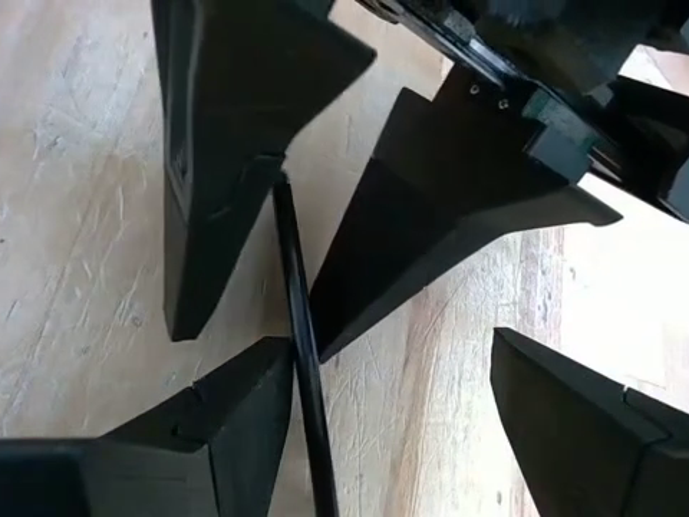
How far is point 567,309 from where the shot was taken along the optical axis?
181 millimetres

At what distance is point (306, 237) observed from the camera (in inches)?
5.17

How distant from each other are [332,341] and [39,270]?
0.216ft

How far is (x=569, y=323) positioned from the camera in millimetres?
179

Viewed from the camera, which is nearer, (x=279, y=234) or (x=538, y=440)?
(x=538, y=440)

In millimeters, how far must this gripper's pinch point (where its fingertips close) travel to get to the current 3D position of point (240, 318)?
38

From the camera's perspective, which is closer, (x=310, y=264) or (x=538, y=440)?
(x=538, y=440)

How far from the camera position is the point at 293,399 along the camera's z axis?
11.8 cm

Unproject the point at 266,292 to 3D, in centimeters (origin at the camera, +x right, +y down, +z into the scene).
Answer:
(-2.0, 0.9, 12.2)

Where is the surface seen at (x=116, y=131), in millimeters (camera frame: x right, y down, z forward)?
(-55, -31, 113)

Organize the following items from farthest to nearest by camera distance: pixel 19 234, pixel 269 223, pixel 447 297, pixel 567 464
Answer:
1. pixel 447 297
2. pixel 269 223
3. pixel 19 234
4. pixel 567 464

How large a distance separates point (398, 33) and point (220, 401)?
0.149 metres

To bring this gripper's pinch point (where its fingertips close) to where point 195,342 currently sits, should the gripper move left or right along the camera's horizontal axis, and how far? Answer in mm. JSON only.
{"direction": "left", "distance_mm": 46}

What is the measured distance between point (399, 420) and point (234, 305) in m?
0.057

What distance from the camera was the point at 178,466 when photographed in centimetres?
5.2

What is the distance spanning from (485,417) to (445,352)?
2.5 centimetres

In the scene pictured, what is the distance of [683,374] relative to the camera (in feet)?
0.694

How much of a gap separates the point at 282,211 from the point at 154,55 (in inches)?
2.14

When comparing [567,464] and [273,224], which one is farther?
[273,224]

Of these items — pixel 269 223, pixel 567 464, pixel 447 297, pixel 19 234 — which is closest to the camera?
pixel 567 464

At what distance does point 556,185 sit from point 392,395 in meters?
0.074

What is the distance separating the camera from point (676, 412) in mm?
65

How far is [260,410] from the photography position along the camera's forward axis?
0.079 metres

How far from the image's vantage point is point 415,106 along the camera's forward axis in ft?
0.369

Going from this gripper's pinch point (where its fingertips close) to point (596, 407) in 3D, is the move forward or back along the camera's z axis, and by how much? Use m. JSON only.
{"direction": "back", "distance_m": 0.043}

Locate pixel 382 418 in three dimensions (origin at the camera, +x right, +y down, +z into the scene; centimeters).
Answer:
(1.1, 4.5, 13.0)

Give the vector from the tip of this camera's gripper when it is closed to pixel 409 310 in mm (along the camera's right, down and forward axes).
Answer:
(9, -4, 34)
